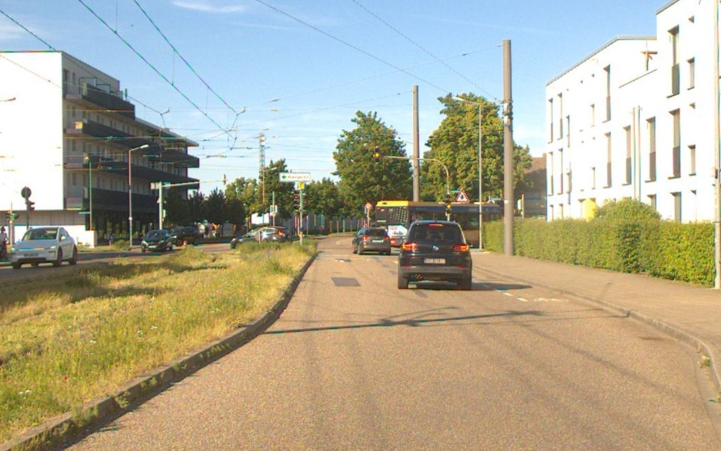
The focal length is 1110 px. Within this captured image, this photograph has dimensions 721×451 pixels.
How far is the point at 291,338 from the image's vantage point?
48.8 ft

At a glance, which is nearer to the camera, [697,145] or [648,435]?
[648,435]

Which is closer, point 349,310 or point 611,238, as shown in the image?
point 349,310

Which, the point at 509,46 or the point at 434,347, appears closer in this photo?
the point at 434,347

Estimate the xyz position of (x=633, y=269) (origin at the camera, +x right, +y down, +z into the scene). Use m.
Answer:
(8.26, 1.27, 33.30)

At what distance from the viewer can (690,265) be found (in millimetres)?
27608

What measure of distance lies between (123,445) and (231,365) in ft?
14.2

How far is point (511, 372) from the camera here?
11.8m

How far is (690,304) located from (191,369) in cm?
1149

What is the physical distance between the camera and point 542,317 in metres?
19.1

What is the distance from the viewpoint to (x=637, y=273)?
3174cm

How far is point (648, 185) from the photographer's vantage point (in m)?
43.3

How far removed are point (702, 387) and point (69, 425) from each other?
6127 mm

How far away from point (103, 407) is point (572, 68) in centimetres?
5001

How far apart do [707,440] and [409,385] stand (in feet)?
11.1

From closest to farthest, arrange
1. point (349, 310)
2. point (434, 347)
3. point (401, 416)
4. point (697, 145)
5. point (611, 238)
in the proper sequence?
point (401, 416)
point (434, 347)
point (349, 310)
point (611, 238)
point (697, 145)

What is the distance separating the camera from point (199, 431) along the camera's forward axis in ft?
27.2

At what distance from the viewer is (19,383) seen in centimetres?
922

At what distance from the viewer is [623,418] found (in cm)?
901

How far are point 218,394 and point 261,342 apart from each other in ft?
14.2

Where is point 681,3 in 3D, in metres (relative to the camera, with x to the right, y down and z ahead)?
(11.36, -7.52, 38.89)

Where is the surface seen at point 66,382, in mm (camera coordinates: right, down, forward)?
(-2530, 1287, 9732)

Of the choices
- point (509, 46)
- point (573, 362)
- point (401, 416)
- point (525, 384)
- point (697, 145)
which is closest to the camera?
point (401, 416)
